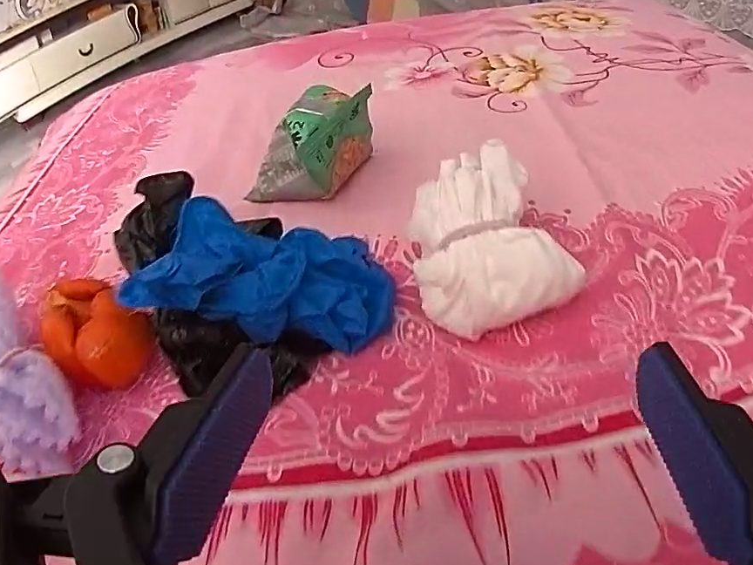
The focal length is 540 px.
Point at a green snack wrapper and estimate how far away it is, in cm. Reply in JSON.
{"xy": [318, 146], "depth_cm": 27.6}
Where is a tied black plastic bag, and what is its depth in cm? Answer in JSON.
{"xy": [197, 346], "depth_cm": 19.2}
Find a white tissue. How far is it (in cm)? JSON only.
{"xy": [488, 271], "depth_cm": 21.4}
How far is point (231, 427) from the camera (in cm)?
8.7
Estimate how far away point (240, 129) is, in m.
0.382
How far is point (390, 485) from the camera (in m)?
0.163
